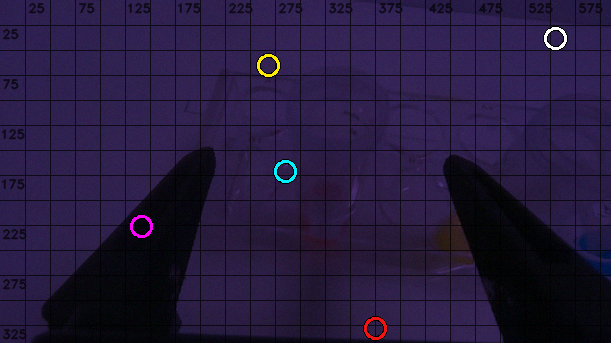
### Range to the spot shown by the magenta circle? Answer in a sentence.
The spot shown by the magenta circle sits about 3.3 inches away.

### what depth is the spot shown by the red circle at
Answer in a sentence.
It's 6.6 inches away.

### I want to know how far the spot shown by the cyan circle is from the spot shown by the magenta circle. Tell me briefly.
Straight line: 5.1 inches.

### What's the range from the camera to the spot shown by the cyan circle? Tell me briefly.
Roughly 8.2 inches.

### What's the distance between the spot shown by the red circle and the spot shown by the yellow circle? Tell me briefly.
About 8.3 inches, straight-line.

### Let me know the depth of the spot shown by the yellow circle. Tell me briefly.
Somewhere near 10.2 inches.

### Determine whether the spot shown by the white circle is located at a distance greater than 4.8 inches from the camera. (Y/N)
Y

